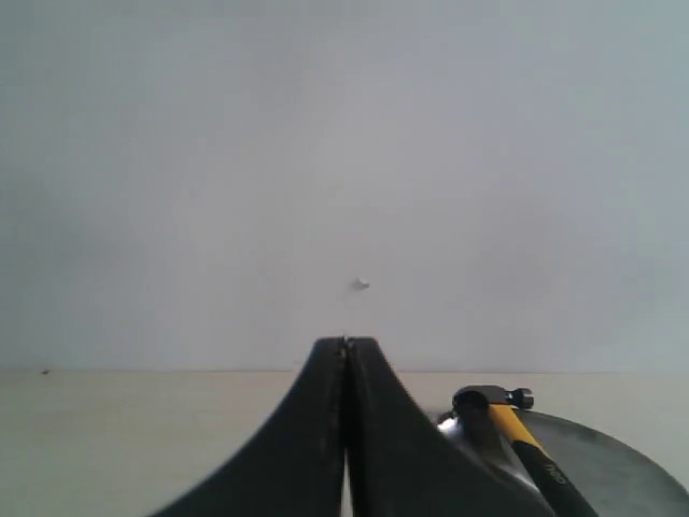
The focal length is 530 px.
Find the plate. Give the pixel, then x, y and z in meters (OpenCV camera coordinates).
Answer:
[614, 474], at (0.268, 0.236, 0.528)

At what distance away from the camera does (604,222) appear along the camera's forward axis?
71.5 cm

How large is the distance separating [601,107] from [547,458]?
1.420ft

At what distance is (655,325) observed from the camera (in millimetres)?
764

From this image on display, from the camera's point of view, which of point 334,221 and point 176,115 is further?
point 334,221

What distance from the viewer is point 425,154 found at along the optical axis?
0.66 meters

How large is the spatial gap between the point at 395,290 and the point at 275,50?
33.4 cm

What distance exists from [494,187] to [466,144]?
0.225 feet

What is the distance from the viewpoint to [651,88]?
0.68 m

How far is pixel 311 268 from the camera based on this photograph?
2.231 ft

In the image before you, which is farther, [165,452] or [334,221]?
[334,221]

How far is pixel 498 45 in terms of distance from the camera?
0.64 meters

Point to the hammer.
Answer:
[506,414]

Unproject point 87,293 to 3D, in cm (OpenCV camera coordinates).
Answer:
(-31.1, 7.2, 65.2)

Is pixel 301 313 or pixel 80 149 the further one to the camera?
pixel 301 313

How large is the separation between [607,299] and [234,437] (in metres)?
0.53

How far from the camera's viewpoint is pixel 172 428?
1.866 feet

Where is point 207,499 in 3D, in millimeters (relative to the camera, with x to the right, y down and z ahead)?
(-15, 30, 61)

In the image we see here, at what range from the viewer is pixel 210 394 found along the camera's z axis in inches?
25.19
